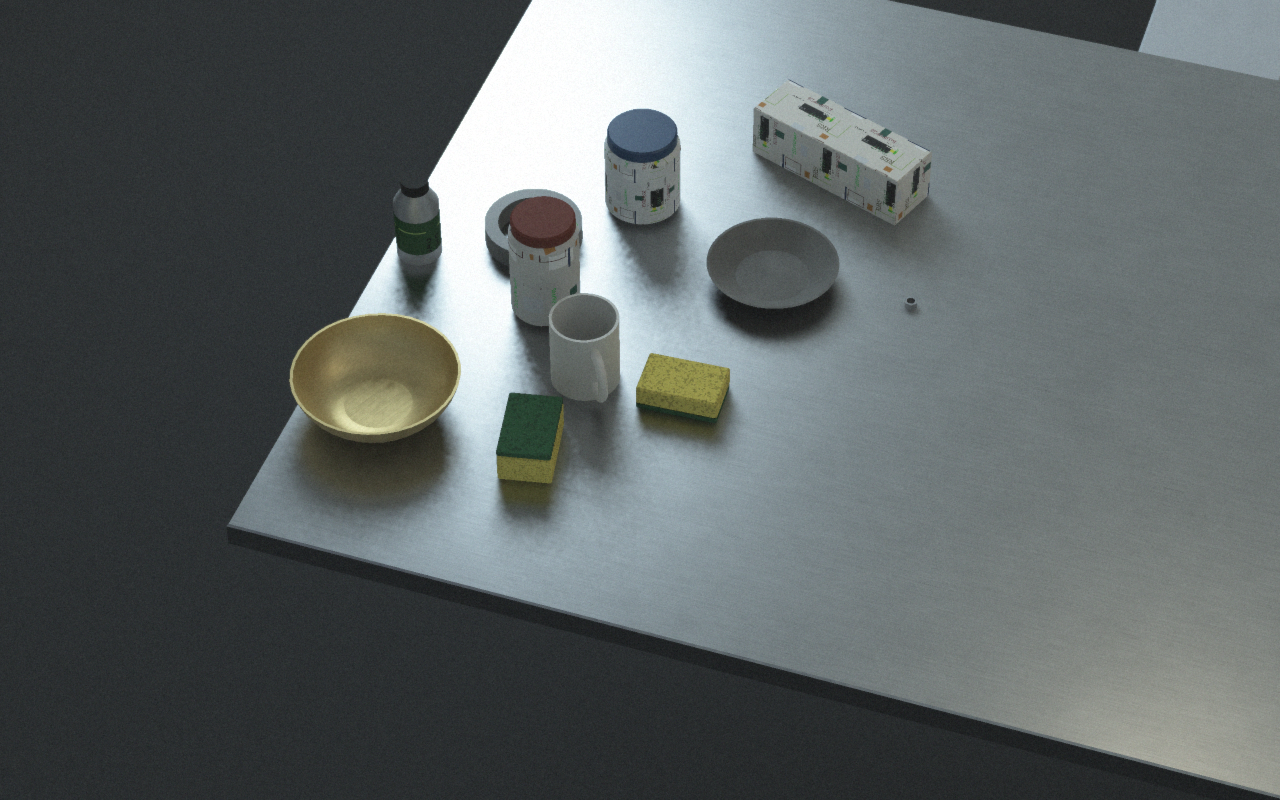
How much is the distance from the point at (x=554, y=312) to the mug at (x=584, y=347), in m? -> 0.06 meters.
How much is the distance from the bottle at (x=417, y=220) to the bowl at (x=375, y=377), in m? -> 0.19 meters.
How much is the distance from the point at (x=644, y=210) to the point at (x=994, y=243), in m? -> 0.38 meters.
